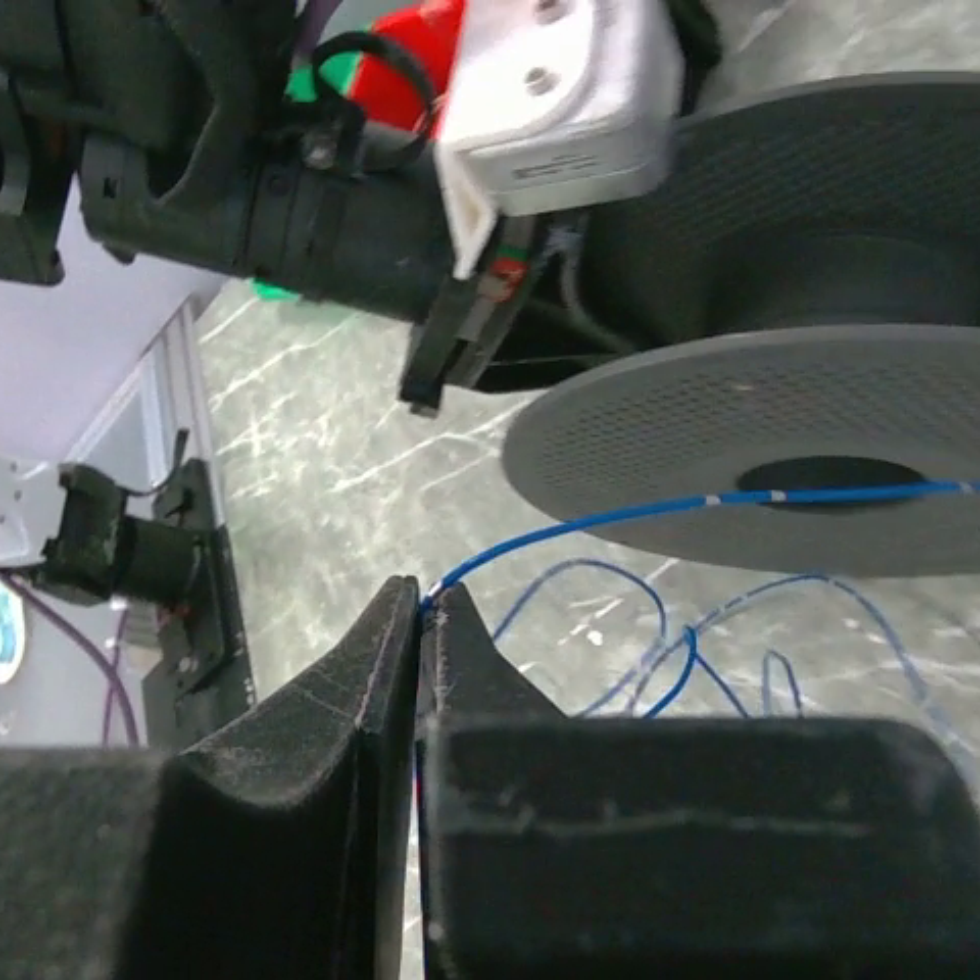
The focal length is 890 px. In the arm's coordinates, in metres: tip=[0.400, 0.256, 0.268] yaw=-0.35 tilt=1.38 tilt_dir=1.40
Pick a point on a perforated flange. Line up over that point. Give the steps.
Perforated flange: at (815, 407)
Spot straight below the gripper: (920, 762)
Error right in the image ≈ 0.039 m (measured in the arm's xy plane; from this camera angle, the point appears left of the landing spot)
Error up in the image ≈ 0.061 m
Image right, in the arm's axes = (cos(yaw), sin(yaw)) = (cos(-0.35), sin(-0.35)) = (0.939, -0.343)
Image up, in the arm's axes = (-sin(yaw), cos(yaw)) = (0.343, 0.939)
Move = error right · image right + error up · image up = 0.039 · (0.939, -0.343) + 0.061 · (0.343, 0.939) = (0.058, 0.044) m
Target = tip + move = (0.400, 0.256) + (0.058, 0.044) = (0.458, 0.300) m
Distance to move = √(0.058² + 0.044²) = 0.073 m
Lined up before the move (within 0.02 m)? 0.073 ≥ 0.02, so no
